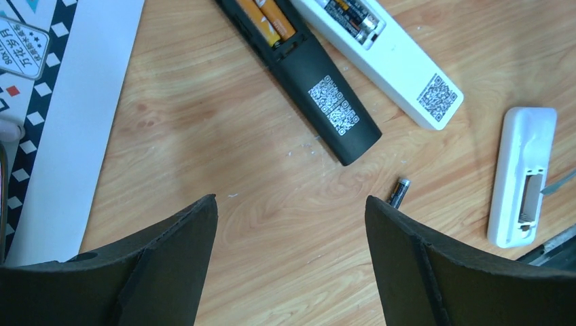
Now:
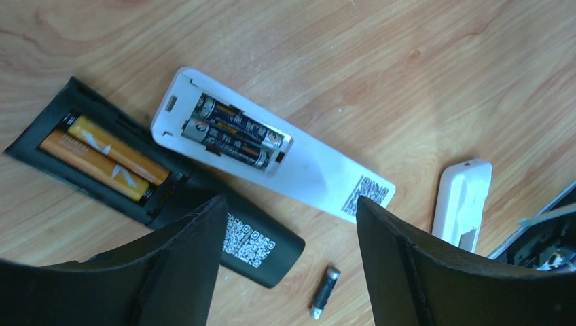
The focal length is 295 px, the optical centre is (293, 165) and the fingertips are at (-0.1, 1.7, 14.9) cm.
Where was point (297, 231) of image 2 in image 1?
[376, 123]
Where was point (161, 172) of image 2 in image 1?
[290, 29]
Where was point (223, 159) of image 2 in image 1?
[337, 25]
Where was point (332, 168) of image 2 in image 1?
[412, 57]
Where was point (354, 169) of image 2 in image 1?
[429, 64]
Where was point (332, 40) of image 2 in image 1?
out of view
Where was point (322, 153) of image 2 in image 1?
[406, 42]
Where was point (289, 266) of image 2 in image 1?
[365, 149]
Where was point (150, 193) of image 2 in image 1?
[279, 44]
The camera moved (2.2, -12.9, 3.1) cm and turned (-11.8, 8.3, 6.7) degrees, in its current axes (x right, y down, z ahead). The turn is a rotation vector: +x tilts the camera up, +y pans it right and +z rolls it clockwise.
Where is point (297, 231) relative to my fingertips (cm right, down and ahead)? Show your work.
Same point in image 1: (376, 123)
Lens distortion: small
Corrected for the turn = (376, 123) rotated by (11.8, -8.3, -6.7) degrees = (325, 53)
Disparity in y = 53 - 231 = -178 px
Pixels from centre = 53 - 165 = -112 px
Depth = (focal length × move down - pixels from centre × move ahead) / disparity = (295 × (-12.9) - (-112) × 3.1) / (-178) = (-3805.5 - (-347.2)) / (-178) = -3458.3 / (-178) = 19.4 cm
Right of the camera = (x - centre x) × depth / focal length = (297 - 293) × 19.4 / 295 = 0.3 cm
Down from the camera = (y - centre y) × depth / focal length = (231 - 165) × 19.4 / 295 = 4.3 cm
Offset = (right, down, depth) - fingertips = (0.3, 4.3, 19.4) - (-0.1, 1.7, 14.9) = (0.4, 2.6, 4.5) cm
Would the fingertips close on that exact spot? no
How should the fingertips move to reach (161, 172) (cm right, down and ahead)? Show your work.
Same point in image 1: (290, 29)
Lens distortion: small
Corrected for the turn = (290, 29) rotated by (11.8, -8.3, -6.7) degrees = (221, -53)
Disparity in y = -53 - 172 = -225 px
Pixels from centre = -53 - 165 = -218 px
Depth = (focal length × move down - pixels from centre × move ahead) / disparity = (295 × (-12.9) - (-218) × 3.1) / (-225) = (-3805.5 - (-675.8)) / (-225) = -3129.7 / (-225) = 13.9 cm
Right of the camera = (x - centre x) × depth / focal length = (161 - 293) × 13.9 / 295 = -6.2 cm
Down from the camera = (y - centre y) × depth / focal length = (172 - 165) × 13.9 / 295 = 0.3 cm
Offset = (right, down, depth) - fingertips = (-6.2, 0.3, 13.9) - (-0.1, 1.7, 14.9) = (-6.1, -1.4, -1.0) cm
Would the fingertips close on that exact spot? no
